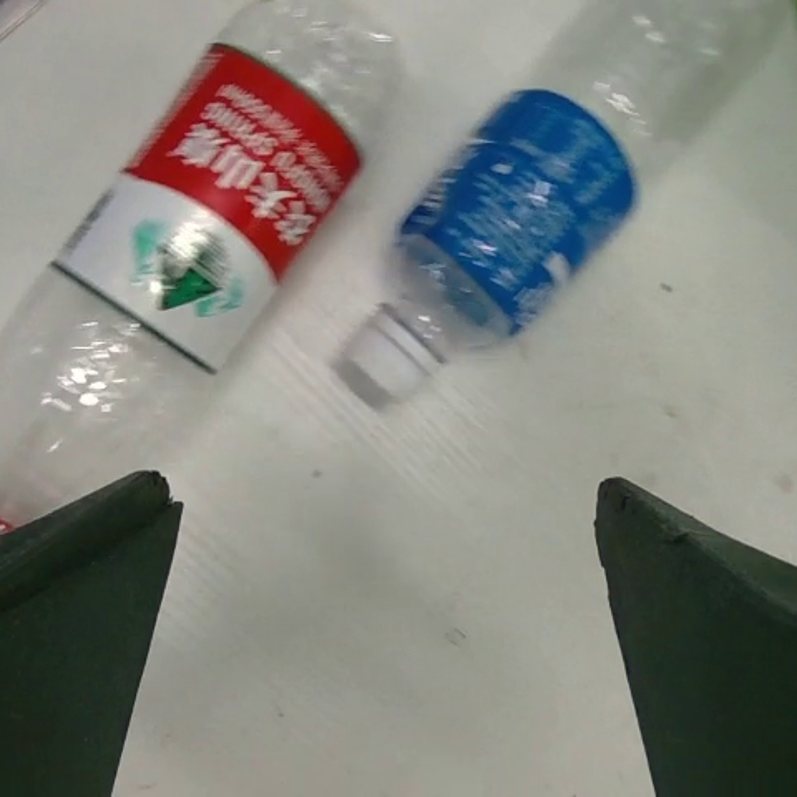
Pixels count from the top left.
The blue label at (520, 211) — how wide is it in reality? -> 6.8cm.
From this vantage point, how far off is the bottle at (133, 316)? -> 21.6cm.
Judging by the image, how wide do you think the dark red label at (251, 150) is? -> 5.8cm.
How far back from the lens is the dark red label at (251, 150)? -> 22.3cm.
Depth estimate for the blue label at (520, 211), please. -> 23.7cm.
